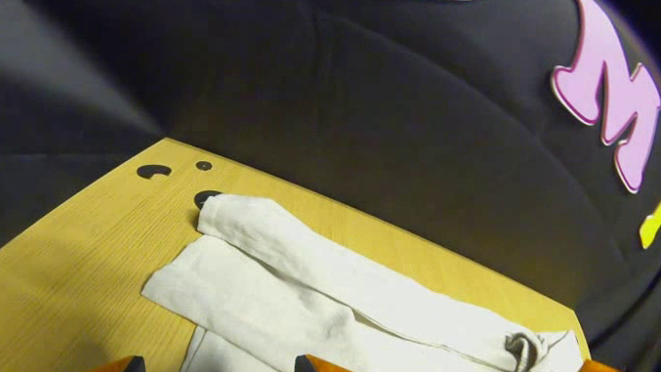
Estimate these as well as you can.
What's the depth of point (259, 229) in this frame? No need to be exact. Use a full sentence.
Answer:
From where the picture was taken, point (259, 229) is about 30 centimeters away.
What's the depth of the table @ (9, 324) in this frame? No need to be exact. Use a full sentence.
Answer:
From where the picture was taken, the table @ (9, 324) is about 10 centimeters away.
What's the depth of point (10, 230) in this frame? No need to be exact. Use a full sentence.
Answer:
From where the picture was taken, point (10, 230) is about 28 centimeters away.
What's the depth of point (245, 320) in this frame? No need to be exact. Use a full sentence.
Answer:
From where the picture was taken, point (245, 320) is about 22 centimeters away.
What's the depth of point (106, 275) in this frame? No need to be exact. Use a full sentence.
Answer:
From where the picture was taken, point (106, 275) is about 19 centimeters away.
What's the depth of point (392, 180) in this frame? No need to be exact. Use a full sentence.
Answer:
From where the picture was taken, point (392, 180) is about 44 centimeters away.
Is the gap between the camera and point (438, 352) smaller than 21 centimeters?
Answer:
No
How far is point (201, 233) from where the picture was taken? No need to be exact. Use a full sentence.
Answer:
Point (201, 233) is at a depth of 29 centimeters.
